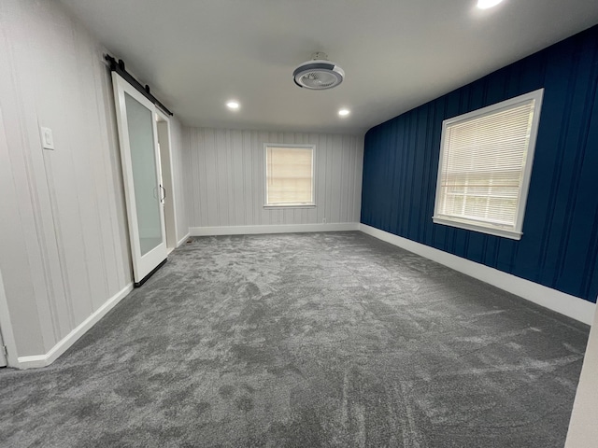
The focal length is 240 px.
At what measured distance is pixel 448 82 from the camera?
3096mm

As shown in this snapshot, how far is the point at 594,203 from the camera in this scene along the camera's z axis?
6.81 feet

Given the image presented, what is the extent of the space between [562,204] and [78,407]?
395 cm

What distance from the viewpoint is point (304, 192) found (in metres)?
6.07

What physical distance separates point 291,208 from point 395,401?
495cm

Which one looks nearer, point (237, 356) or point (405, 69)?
point (237, 356)

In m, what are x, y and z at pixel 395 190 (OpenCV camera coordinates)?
(1.92, -0.66, 4.78)

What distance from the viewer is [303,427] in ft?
3.84

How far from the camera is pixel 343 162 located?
6.09 m

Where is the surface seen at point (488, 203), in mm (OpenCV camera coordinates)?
(2355, -262, 3000)

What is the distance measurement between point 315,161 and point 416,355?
493 centimetres

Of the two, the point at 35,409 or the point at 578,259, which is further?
the point at 578,259

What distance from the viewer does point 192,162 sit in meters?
5.37

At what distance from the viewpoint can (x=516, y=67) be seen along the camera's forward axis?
8.51 ft

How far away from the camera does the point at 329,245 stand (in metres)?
4.73

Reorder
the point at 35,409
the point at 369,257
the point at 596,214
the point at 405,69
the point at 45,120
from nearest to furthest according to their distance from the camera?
the point at 35,409, the point at 45,120, the point at 596,214, the point at 405,69, the point at 369,257

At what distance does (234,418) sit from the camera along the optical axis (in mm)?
1214

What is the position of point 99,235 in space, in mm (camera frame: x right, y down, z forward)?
(-1762, 103, 2129)

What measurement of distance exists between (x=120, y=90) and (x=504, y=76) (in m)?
4.12

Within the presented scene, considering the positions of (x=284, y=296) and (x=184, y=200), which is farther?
(x=184, y=200)

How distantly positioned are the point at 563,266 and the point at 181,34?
4085mm

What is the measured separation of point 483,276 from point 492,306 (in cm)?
75

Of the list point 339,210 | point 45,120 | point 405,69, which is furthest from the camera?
point 339,210
